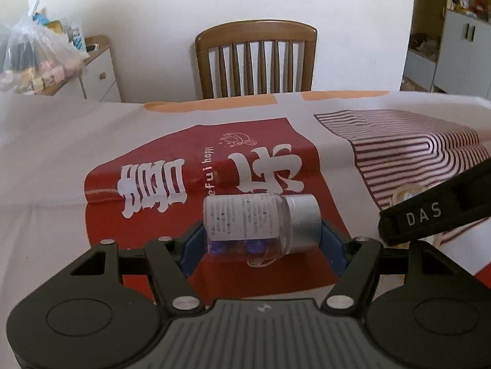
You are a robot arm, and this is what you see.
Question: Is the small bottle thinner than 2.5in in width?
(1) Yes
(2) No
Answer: (1)

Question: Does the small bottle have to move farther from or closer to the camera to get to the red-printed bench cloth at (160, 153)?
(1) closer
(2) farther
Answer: (2)

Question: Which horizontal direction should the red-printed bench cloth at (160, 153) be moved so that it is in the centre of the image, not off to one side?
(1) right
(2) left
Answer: (1)

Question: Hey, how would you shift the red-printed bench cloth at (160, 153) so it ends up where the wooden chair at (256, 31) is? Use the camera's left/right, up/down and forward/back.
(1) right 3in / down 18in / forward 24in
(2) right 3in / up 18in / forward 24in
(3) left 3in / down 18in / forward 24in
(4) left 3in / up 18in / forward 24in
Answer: (2)

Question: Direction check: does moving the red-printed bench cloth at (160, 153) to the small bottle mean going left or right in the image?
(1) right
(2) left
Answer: (1)

